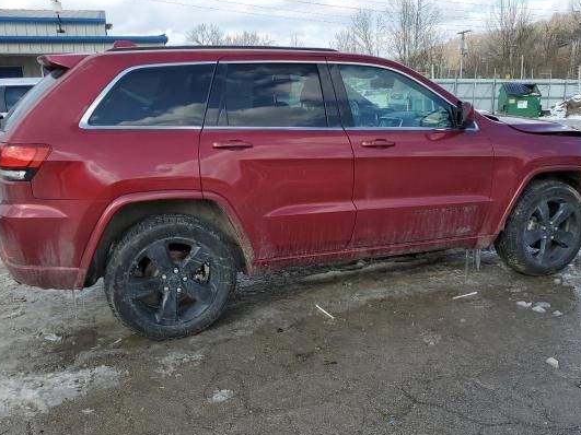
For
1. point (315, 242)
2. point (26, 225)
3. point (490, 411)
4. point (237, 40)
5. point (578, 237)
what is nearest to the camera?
point (490, 411)

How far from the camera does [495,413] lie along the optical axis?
9.74ft

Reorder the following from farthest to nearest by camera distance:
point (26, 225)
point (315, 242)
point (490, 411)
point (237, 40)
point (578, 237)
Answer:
point (237, 40) → point (578, 237) → point (315, 242) → point (26, 225) → point (490, 411)

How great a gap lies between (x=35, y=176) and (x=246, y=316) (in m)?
1.74

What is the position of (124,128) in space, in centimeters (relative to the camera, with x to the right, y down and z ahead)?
(-103, -55, 369)

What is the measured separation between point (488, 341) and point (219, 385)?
180 centimetres

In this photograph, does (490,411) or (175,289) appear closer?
(490,411)

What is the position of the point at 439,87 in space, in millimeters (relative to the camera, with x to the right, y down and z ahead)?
(1166, -1015, 4586)

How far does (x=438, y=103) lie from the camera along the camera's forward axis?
4536mm

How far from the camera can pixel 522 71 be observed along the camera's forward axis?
54841 millimetres

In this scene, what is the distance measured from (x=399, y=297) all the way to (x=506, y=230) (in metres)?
1.12

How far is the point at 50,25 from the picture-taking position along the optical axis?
89.7ft

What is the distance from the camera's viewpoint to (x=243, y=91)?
399 cm

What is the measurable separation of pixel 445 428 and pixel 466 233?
7.14 feet

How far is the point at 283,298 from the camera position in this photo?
4680 mm

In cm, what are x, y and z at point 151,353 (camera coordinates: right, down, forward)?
(-89, 87, 376)

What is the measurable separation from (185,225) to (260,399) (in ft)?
4.12

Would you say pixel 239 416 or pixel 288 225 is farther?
pixel 288 225

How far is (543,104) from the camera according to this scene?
119 feet

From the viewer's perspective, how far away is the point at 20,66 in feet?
87.4

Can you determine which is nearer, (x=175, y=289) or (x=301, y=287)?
(x=175, y=289)

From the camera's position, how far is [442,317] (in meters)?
4.27

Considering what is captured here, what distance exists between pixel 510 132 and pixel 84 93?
10.5ft
